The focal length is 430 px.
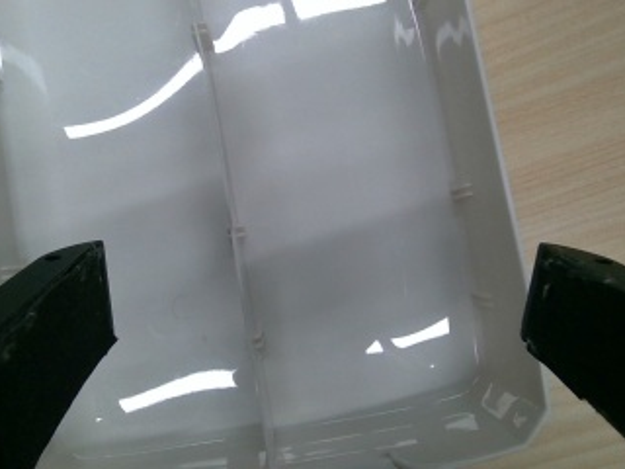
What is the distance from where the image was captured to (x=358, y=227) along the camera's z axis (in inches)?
6.22

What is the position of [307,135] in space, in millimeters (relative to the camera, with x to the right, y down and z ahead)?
(-2, -37, 158)

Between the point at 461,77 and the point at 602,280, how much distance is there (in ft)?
0.357

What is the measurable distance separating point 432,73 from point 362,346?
10.4cm

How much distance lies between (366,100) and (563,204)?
0.082 metres

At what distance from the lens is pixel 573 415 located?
16.0cm

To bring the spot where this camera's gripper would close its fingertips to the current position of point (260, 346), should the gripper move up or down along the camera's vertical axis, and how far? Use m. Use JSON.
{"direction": "down", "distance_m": 0.034}

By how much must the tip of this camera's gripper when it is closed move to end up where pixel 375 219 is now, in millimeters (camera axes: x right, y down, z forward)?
(23, -13, 45)

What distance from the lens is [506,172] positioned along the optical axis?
0.531ft

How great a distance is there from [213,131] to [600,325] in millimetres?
129

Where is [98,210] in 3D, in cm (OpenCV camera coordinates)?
(-8.0, -0.9, 15.3)

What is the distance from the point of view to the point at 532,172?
163 mm

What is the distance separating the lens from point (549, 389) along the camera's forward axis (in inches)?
6.24

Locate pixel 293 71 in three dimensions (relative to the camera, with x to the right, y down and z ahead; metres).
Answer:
(-0.007, -0.061, 0.159)

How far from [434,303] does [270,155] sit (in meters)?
0.081

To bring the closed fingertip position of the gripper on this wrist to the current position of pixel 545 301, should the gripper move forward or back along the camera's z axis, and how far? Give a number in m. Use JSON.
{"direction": "back", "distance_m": 0.026}

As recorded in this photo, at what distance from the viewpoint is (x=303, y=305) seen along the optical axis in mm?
156

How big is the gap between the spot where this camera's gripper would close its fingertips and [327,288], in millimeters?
45

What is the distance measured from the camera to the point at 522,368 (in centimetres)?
15.8

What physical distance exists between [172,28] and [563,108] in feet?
0.489

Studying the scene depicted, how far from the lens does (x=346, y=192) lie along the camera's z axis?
0.158 m

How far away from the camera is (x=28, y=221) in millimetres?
151
